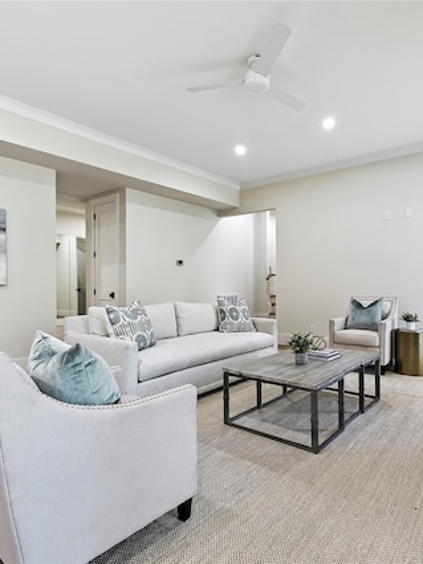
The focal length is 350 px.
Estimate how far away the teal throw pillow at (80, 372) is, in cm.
131.4
